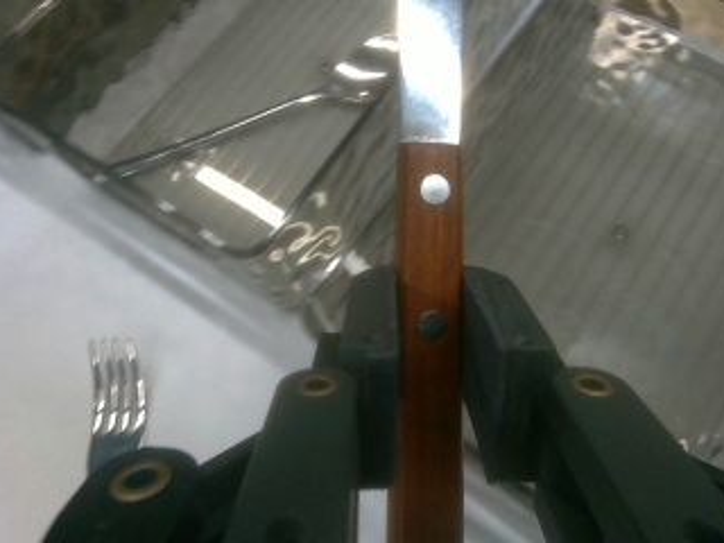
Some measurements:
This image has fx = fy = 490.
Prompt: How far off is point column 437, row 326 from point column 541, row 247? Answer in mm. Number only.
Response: 162

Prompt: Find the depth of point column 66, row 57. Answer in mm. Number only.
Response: 272

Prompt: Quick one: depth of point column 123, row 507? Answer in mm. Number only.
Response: 51

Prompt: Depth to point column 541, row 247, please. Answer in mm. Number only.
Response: 232

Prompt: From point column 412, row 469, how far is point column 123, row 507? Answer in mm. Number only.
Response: 48

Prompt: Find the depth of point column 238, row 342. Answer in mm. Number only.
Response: 234

